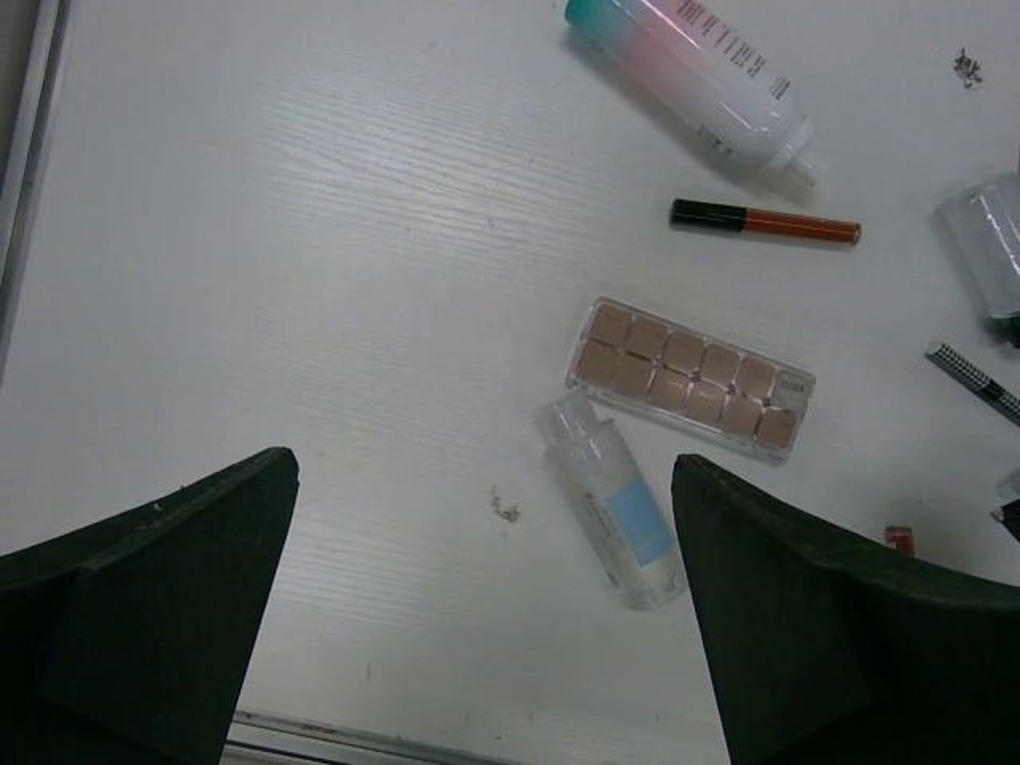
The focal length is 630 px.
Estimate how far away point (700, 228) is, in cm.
34.1
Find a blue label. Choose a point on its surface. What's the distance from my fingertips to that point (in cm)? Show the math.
Where the fingertips would meet: at (480, 463), depth ≈ 14.9 cm
Blue label: at (639, 518), depth ≈ 30.6 cm
Ahead = object depth - fingertip depth = 30.6 - 14.9 = 15.7 cm
Right of the fingertips ≈ 7.2 cm
Down from the fingertips ≈ 4.5 cm
Distance = √(ahead² + right² + down²) = √(15.7² + 7.2² + 4.5²) = 17.8 cm
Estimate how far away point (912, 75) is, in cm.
34.3
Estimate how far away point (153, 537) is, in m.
0.091
